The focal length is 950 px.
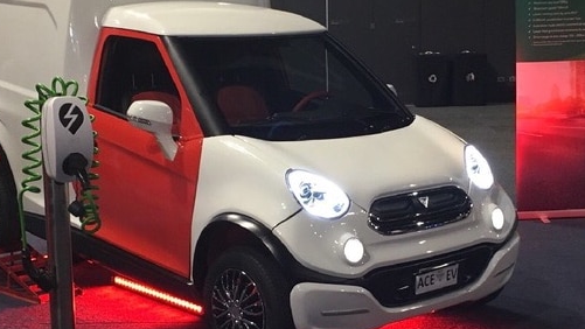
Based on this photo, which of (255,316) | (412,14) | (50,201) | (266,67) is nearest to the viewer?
(50,201)

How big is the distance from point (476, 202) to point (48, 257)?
1.96 meters

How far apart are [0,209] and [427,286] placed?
2610 millimetres

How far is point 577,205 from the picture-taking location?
6.95 meters

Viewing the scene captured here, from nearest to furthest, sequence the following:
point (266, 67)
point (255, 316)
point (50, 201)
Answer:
point (50, 201) → point (255, 316) → point (266, 67)

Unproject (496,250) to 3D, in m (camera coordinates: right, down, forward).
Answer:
(0.94, 0.40, 4.42)

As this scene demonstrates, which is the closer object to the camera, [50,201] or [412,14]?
[50,201]

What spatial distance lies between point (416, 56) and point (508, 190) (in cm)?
645

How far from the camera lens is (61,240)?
3497mm

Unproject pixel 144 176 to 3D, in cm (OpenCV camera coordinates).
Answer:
(-71, 6, 455)

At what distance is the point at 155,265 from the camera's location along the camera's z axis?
15.1ft

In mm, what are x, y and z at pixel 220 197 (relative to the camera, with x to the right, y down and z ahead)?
(-318, 146, 4173)

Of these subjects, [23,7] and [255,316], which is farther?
[23,7]

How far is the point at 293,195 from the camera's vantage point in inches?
156

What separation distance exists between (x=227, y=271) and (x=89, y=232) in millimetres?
758

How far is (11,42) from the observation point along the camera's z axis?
5293 millimetres

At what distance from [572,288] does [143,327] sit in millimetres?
2375

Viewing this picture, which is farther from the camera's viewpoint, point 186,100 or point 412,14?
point 412,14

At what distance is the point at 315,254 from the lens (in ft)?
12.8

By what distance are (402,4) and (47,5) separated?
380 inches

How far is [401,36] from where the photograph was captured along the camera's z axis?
46.5 ft

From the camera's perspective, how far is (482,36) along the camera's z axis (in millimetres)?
14126

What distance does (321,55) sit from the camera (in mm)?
5099
